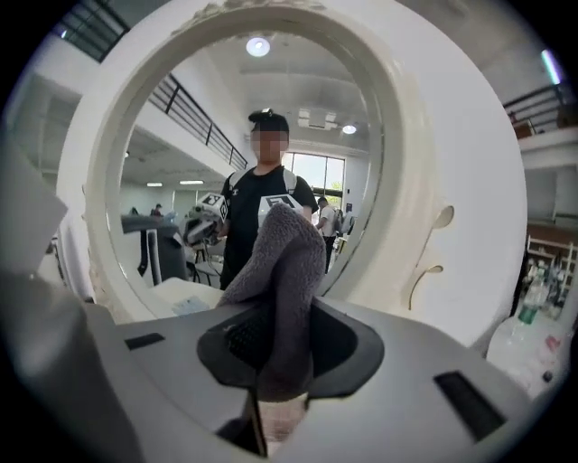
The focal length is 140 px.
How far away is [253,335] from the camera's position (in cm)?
7.1

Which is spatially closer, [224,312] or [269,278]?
[224,312]

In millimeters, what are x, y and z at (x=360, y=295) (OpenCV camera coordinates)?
(56, 53, 98)

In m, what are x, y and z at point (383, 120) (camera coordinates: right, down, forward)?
(0.094, -0.111, 0.101)

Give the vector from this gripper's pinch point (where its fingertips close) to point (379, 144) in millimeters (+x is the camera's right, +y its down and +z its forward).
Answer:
(96, -140, 4)

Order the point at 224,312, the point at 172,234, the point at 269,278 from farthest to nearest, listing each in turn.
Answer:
the point at 172,234 > the point at 269,278 > the point at 224,312

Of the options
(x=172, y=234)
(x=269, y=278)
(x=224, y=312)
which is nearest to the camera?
(x=224, y=312)

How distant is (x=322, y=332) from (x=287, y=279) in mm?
43

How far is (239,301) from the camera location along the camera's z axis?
8.4cm

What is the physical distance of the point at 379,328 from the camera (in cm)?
5.2

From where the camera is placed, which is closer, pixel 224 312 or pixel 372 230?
pixel 224 312

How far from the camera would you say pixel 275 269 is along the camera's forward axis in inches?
3.63

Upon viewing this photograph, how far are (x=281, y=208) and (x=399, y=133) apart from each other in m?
0.125

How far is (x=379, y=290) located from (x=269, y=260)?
0.310 ft

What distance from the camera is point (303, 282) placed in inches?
3.58

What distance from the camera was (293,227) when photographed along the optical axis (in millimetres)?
94

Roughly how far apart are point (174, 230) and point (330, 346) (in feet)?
3.394

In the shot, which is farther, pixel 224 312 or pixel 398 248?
pixel 398 248

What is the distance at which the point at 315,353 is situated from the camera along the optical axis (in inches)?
3.22

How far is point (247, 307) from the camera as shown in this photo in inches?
3.03

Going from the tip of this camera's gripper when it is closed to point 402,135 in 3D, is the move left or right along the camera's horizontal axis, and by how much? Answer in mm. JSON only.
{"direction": "right", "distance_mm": 103}

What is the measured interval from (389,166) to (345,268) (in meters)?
0.097

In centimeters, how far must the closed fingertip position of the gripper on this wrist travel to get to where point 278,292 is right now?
2.0

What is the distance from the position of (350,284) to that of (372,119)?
17.8cm

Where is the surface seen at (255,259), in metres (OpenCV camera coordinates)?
(-0.025, 0.020, 0.092)

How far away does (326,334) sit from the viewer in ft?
0.242

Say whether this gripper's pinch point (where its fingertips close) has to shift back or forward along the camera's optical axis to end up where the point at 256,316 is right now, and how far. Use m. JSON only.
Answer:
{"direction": "back", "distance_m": 0.033}
